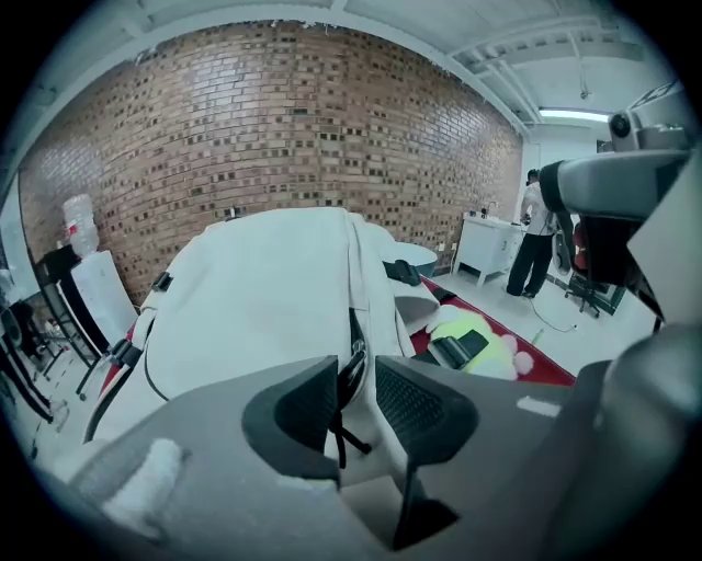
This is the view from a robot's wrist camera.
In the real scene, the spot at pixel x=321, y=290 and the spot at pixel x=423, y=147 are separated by 172 cm, point to point.
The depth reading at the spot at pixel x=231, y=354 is 11 cm.
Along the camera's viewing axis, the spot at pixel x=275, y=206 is 104 cm out.
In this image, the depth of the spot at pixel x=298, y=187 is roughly 105 cm.
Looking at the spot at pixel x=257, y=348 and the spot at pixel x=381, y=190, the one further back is the spot at pixel x=381, y=190.
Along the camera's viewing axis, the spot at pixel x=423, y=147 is 121 cm out.
